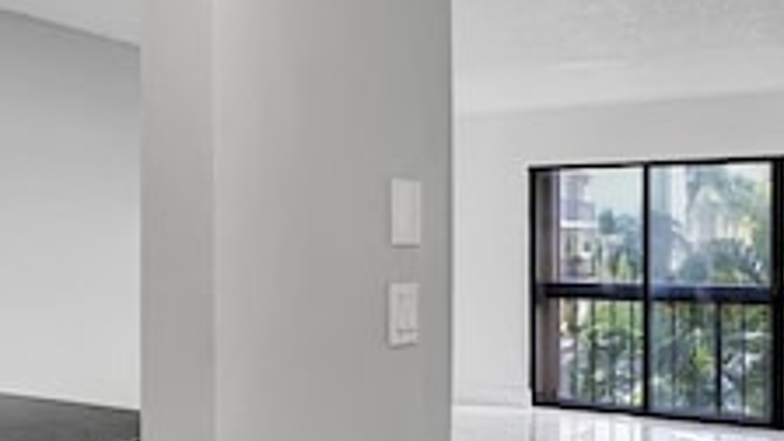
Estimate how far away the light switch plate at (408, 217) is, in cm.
198.8
